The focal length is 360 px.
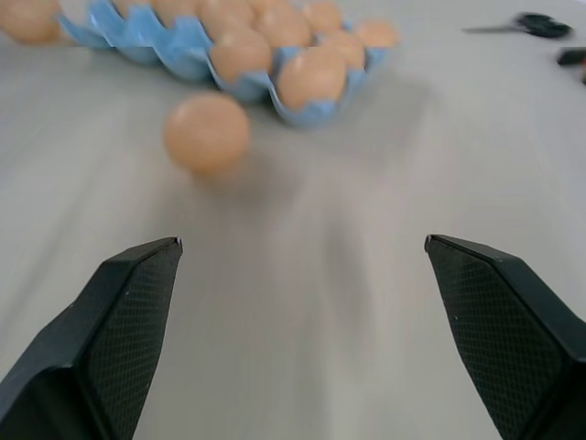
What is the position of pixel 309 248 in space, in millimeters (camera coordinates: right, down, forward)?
(11, 14, 177)

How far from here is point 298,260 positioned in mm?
172

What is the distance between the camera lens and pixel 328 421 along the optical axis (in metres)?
0.126

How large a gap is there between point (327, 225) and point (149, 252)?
0.388ft

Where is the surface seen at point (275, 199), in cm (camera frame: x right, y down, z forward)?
(-0.7, -1.1, 19.9)

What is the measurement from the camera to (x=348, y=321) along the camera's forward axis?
6.01 inches

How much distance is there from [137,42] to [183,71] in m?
0.050

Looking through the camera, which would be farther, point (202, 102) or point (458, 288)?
point (202, 102)

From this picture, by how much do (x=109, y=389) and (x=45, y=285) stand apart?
0.124 meters

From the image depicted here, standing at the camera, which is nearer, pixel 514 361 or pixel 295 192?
pixel 514 361

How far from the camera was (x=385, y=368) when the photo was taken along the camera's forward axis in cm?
13.8

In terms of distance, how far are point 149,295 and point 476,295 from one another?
2.79 inches

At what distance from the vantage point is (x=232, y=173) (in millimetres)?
212

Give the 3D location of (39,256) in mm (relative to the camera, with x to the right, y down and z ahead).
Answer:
(-117, 17, 168)

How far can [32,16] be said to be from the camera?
0.940 ft

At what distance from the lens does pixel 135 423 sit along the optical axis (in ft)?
0.228

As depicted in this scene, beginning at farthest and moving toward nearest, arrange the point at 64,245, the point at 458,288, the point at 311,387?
the point at 64,245 > the point at 311,387 > the point at 458,288

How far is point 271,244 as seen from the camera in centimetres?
17.8

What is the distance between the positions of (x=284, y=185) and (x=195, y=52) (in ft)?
0.399

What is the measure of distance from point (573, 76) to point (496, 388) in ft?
1.265

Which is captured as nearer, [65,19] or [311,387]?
[311,387]

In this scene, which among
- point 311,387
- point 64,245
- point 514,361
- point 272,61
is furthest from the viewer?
point 272,61

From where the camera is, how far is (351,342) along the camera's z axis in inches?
5.76
